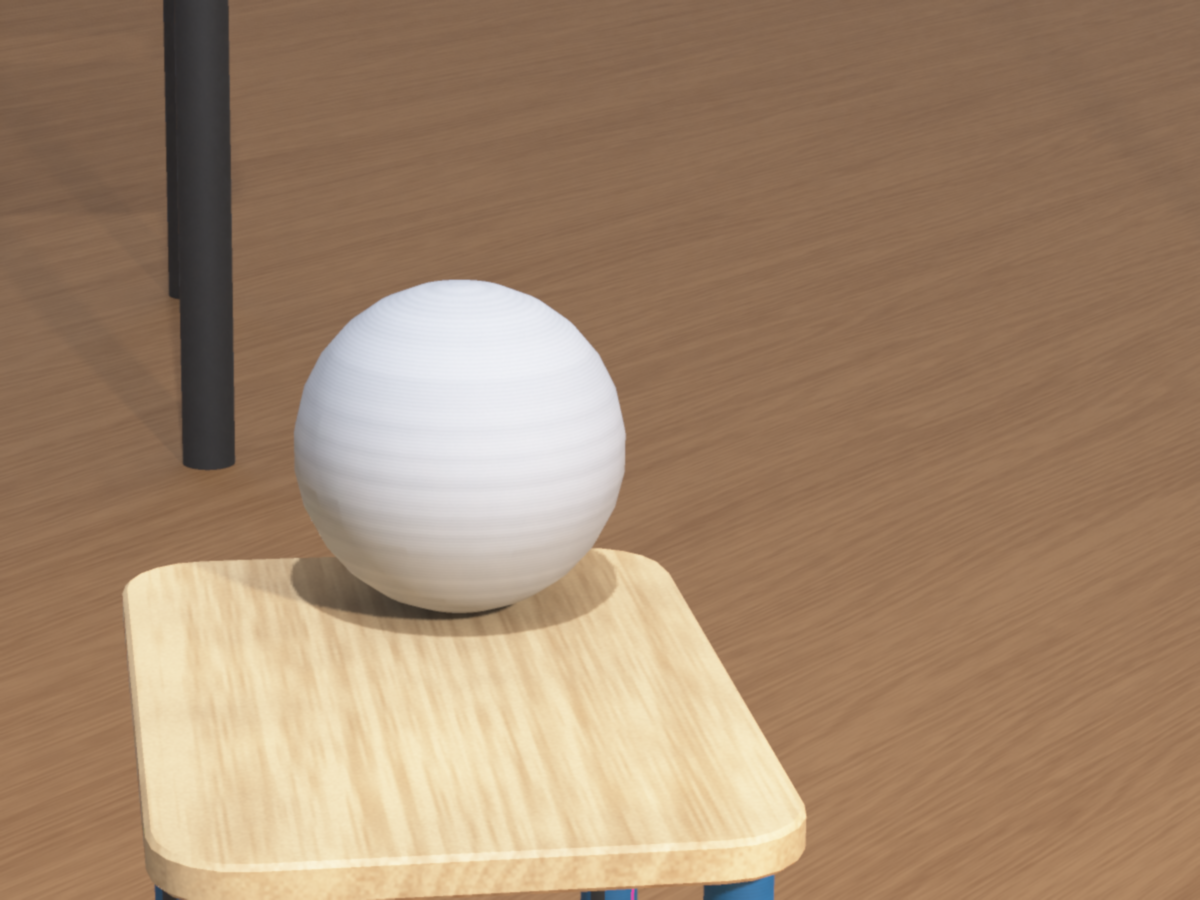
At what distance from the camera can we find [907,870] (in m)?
1.286

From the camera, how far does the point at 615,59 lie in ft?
9.978

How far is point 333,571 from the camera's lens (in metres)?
0.704

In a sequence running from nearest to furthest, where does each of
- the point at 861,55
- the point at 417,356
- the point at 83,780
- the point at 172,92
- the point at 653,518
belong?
the point at 417,356
the point at 83,780
the point at 653,518
the point at 172,92
the point at 861,55

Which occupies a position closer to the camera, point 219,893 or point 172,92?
point 219,893

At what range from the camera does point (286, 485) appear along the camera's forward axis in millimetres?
1757

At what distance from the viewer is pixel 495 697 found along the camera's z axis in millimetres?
633

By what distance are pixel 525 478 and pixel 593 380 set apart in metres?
0.028

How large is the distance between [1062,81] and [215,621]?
237.6cm

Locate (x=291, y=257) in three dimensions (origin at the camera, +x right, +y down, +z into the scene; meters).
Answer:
(-0.208, -0.130, 2.261)

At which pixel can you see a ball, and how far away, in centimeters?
(459, 446), 64.2 centimeters

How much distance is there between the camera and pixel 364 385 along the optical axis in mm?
650

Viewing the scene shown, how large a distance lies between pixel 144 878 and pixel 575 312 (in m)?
0.909

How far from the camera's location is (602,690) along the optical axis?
25.11 inches

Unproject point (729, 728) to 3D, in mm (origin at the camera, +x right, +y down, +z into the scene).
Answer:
(24, 51, 620)

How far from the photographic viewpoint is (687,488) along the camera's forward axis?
176.4 cm

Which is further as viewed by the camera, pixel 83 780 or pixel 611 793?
pixel 83 780

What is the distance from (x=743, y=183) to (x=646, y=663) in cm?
188.7
